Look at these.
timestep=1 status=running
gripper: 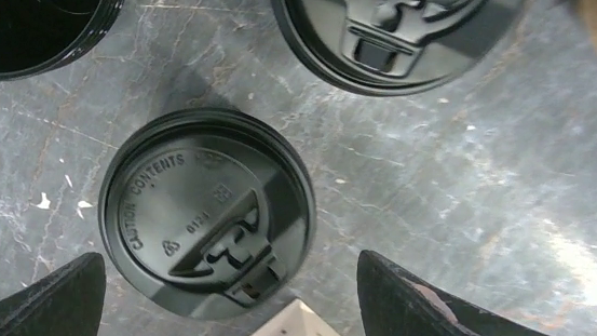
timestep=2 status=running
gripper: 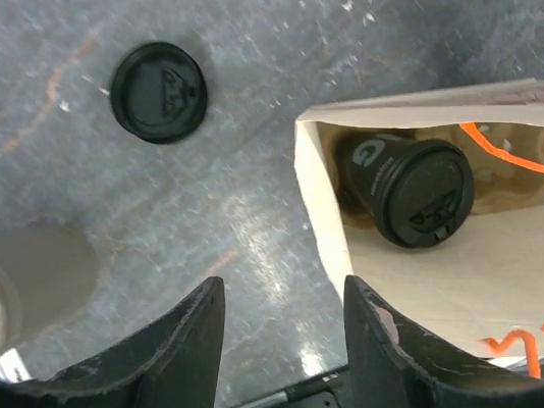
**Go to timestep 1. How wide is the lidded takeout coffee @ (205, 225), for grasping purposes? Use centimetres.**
I'd estimate 8.5 centimeters.

